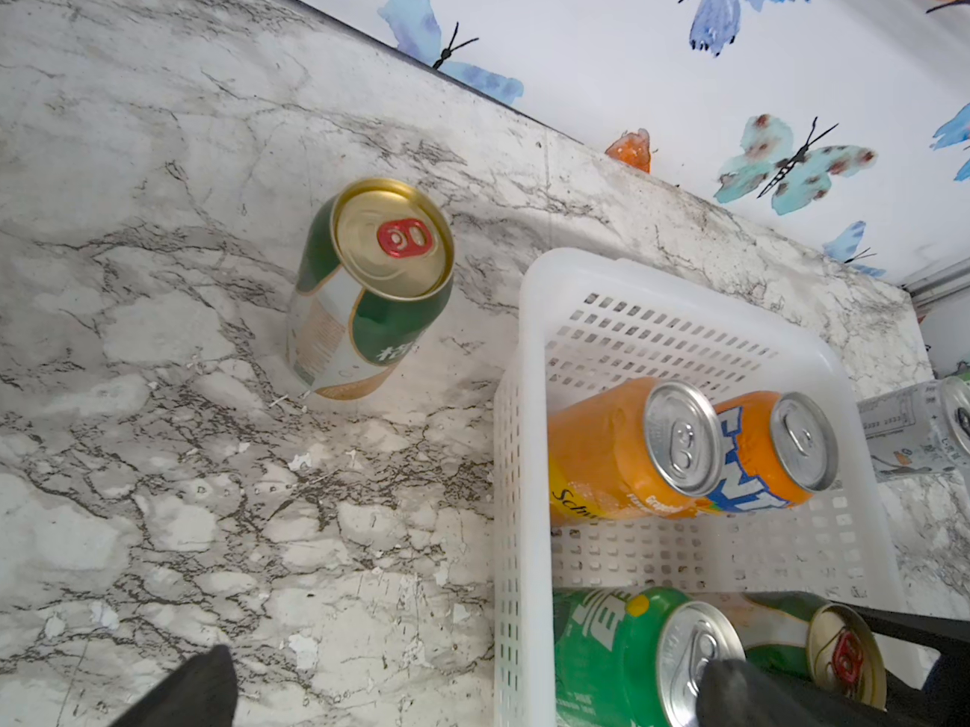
Suppose two copies of the orange can @ (634, 450) slid sideways at the same speed in opposite directions. Which way, right or left, is the one that exits the photo first going?
right
If the bright green can @ (634, 640) were moved farther out on its current side of the gripper, which way would it go in the image, right or left?
right
Looking from the bottom of the picture upward, is the bright green can @ (634, 640) seen later than the orange can @ (634, 450)?
no
Was the camera aimed too far left to have the orange can @ (634, 450) centred?
yes
